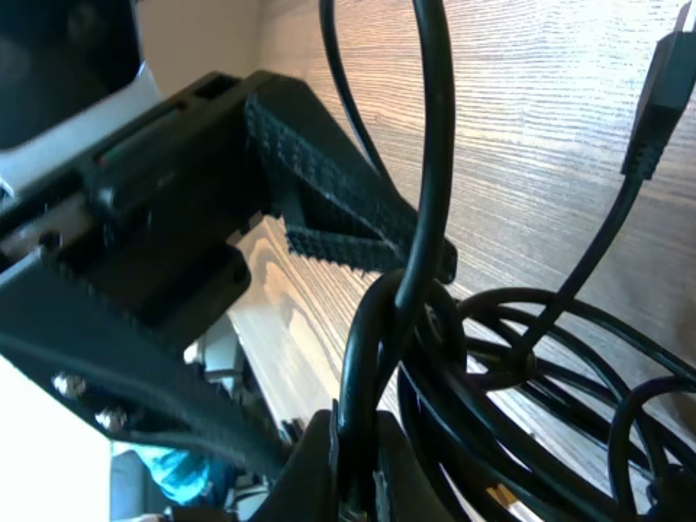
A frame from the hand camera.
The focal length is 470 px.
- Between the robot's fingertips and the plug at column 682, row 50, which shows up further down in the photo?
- The robot's fingertips
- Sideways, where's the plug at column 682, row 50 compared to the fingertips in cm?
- Right by 9.1 centimeters
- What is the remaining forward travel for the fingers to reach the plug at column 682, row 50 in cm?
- Approximately 7.2 centimeters
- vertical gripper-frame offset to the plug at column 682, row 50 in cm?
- Up by 7.1 centimeters
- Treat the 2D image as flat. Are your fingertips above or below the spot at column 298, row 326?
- Below
